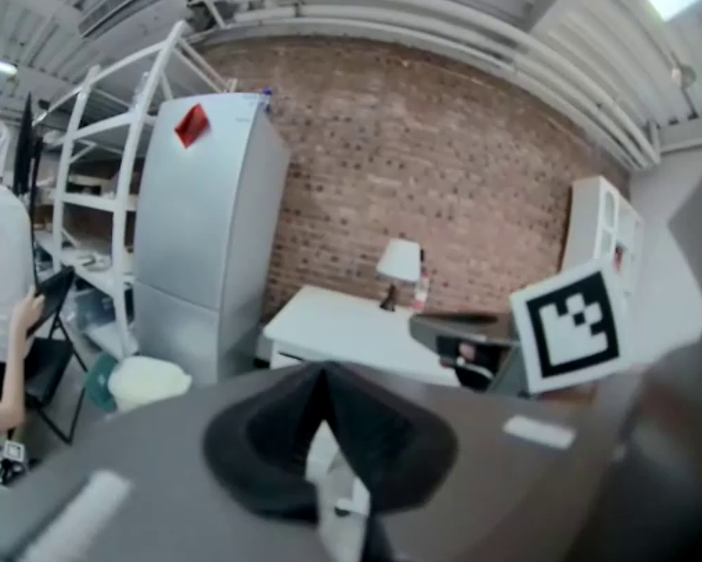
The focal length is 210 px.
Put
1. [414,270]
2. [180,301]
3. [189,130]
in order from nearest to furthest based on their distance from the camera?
[189,130], [180,301], [414,270]

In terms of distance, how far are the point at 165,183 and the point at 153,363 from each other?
2.458ft

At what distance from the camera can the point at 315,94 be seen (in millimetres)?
1009

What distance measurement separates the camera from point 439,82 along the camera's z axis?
1000 mm

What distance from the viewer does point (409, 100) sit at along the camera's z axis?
3.391ft

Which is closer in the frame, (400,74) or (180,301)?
(180,301)

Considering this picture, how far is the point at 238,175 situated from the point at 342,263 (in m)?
0.785

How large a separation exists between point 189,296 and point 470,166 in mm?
1666

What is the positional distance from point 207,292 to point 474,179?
156.8cm

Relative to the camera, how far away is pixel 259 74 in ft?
3.102

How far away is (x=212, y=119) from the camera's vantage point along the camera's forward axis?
0.522 metres

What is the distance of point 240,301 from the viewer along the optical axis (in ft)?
2.899

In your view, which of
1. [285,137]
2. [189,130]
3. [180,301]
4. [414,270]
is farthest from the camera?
[285,137]

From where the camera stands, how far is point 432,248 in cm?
124.0

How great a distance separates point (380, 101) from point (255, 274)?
50.73 inches

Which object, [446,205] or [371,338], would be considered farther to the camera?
[446,205]

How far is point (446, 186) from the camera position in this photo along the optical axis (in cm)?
116.0

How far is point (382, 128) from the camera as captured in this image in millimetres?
1074

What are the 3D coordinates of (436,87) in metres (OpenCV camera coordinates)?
(0.617, -1.233, 1.011)

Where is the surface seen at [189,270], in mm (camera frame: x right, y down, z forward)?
(-616, -28, 653)

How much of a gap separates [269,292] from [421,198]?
111.8 cm

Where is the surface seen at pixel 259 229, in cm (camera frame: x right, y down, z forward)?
(-42.9, -24.4, 89.9)
